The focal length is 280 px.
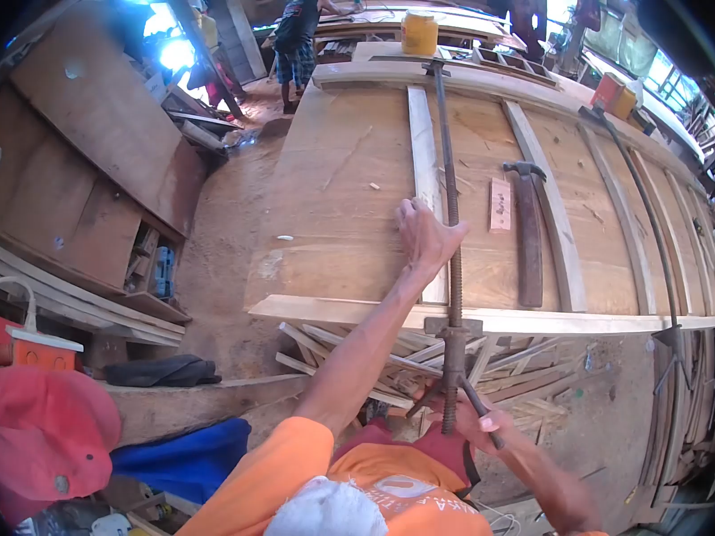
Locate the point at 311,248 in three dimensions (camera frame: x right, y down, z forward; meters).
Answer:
(-0.088, -0.038, 0.521)

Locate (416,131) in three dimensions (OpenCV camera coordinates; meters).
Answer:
(0.140, -0.327, 0.588)

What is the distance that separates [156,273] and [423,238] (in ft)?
6.173

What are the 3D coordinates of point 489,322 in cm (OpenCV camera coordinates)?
(21.1, 8.5, 39.7)

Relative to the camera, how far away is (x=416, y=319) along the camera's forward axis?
1.345ft

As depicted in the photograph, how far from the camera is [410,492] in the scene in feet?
0.843

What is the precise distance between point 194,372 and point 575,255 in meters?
0.786

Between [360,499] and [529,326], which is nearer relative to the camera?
[360,499]

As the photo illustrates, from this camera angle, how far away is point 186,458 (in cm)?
31.9

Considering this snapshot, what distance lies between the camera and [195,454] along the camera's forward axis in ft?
1.097

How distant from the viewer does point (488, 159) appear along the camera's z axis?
0.571 m

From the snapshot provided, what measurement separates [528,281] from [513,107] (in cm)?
54.2

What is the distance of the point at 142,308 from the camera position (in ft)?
4.132

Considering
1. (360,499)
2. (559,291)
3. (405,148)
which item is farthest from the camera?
(405,148)

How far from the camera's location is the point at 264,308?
43.8 centimetres

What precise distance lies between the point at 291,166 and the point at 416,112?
340 millimetres

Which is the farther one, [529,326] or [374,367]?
[529,326]

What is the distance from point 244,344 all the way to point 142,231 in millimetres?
1057

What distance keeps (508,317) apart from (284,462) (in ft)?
1.285

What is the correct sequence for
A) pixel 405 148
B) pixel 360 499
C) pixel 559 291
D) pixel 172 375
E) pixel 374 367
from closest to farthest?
pixel 360 499
pixel 374 367
pixel 172 375
pixel 559 291
pixel 405 148

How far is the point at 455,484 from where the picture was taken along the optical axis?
40.0 cm

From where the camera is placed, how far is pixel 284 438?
0.225 m

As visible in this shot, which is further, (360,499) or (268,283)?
(268,283)
